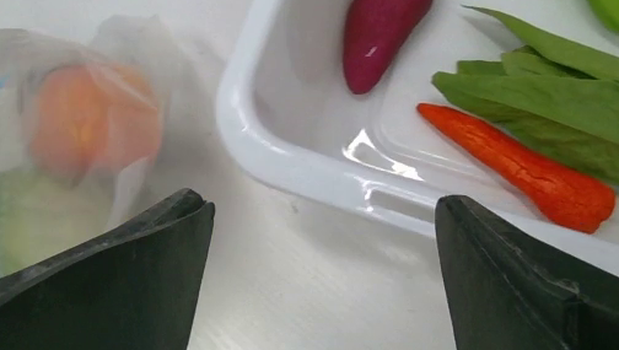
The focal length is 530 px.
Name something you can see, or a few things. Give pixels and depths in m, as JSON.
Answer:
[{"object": "purple root", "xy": [388, 14], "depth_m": 0.365}, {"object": "red carrot", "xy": [520, 163], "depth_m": 0.354}, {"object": "white tub", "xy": [292, 149], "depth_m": 0.256}]

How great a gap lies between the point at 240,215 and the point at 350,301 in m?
0.102

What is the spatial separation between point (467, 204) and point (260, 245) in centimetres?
28.1

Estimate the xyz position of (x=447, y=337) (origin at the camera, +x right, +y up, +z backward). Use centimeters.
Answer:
(9.3, -10.9, -36.2)

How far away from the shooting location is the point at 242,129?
258 mm

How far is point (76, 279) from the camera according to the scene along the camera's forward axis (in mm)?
84

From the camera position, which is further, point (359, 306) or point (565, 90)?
point (359, 306)

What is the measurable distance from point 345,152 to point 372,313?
0.115 meters

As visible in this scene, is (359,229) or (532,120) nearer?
(532,120)

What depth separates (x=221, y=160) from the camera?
41.2 cm

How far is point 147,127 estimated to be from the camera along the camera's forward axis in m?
0.326

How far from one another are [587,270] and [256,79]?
20.6cm

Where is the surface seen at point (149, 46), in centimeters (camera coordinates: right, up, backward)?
(-13.4, 10.9, -44.3)

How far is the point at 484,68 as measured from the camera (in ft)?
1.253

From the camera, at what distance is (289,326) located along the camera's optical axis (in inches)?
14.94

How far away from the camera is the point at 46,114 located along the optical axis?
11.65 inches

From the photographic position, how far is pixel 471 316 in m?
0.115

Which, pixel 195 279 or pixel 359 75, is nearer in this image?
pixel 195 279
